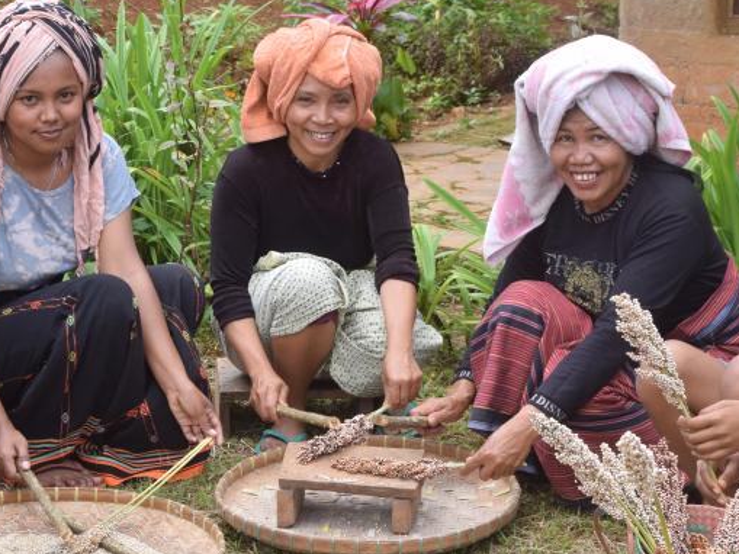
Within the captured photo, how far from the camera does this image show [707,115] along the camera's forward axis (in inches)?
259

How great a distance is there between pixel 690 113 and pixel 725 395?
413cm

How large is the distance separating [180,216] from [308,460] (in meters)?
1.58

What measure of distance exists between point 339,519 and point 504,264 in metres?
0.85

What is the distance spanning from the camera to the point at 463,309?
4.54 metres

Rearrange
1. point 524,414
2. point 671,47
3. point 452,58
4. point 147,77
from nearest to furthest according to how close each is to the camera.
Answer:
point 524,414
point 147,77
point 671,47
point 452,58

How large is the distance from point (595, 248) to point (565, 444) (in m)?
1.15

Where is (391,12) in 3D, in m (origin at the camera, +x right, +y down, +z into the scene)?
(0.10, -1.22, 6.74)

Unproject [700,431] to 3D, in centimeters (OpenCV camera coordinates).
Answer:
(57, 27, 253)

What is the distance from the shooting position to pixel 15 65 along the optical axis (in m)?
3.19

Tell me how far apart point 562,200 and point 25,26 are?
4.24ft

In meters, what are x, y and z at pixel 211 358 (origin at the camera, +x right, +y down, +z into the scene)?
(-0.48, 0.25, 4.39)

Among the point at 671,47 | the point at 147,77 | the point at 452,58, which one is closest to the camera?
the point at 147,77

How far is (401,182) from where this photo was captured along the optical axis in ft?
12.3

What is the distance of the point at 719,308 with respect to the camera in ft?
10.9

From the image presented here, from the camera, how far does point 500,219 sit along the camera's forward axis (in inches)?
138

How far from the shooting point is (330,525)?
10.6ft

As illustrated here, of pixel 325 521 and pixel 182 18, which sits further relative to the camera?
pixel 182 18

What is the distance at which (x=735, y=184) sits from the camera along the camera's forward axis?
162 inches

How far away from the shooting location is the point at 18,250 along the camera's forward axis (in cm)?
344

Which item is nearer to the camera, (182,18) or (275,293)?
(275,293)

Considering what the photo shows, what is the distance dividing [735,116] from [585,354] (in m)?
1.52

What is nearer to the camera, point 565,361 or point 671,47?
point 565,361
